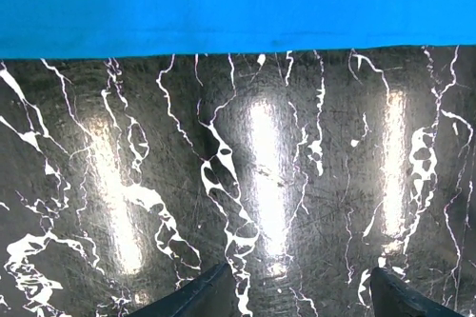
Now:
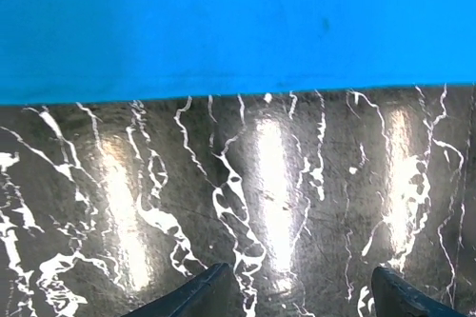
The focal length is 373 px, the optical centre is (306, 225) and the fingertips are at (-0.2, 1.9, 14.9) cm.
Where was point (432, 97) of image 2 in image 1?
[442, 63]
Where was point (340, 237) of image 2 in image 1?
[340, 216]
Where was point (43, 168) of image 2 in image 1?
[6, 136]
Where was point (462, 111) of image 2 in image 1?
[473, 79]
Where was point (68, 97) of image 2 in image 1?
[30, 52]
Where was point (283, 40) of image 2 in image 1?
out of view
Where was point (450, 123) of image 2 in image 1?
[460, 92]
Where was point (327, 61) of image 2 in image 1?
[327, 17]
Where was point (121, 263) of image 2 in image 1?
[99, 244]
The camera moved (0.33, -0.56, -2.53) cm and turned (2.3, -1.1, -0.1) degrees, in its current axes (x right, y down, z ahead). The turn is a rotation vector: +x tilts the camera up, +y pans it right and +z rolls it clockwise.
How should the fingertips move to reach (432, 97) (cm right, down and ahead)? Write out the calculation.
In image 1: (442, 63)
Lens distortion: small, but the shift is too small to rely on once the turn is undone
Depth by eye ≈ 31.0 cm
Right of the camera = (x - centre x) · depth / focal length = (432 - 306) · 31.0 / 373 = 10.5 cm
Down from the camera = (y - centre y) · depth / focal length = (97 - 225) · 31.0 / 373 = -10.6 cm
From the fingertips = (right, down, depth) - fingertips = (10.5, -10.6, 31.0) - (-0.2, 1.9, 14.9) = (10.7, -12.5, 16.1) cm
Would closing now pinch that exact spot? no
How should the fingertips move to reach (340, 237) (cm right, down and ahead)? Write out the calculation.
In image 1: (340, 216)
Lens distortion: small
Corrected for the turn = (340, 216) rotated by (-2.3, 1.1, 0.1) degrees = (347, 231)
Parallax in x = 347 - 340 = 7 px, too small to triangulate
Depth by eye ≈ 32.6 cm
Right of the camera = (x - centre x) · depth / focal length = (340 - 306) · 32.6 / 373 = 3.0 cm
Down from the camera = (y - centre y) · depth / focal length = (237 - 225) · 32.6 / 373 = 1.0 cm
From the fingertips = (right, down, depth) - fingertips = (3.0, 1.0, 32.6) - (-0.2, 1.9, 14.9) = (3.2, -0.9, 17.7) cm
Would closing now pinch that exact spot? no
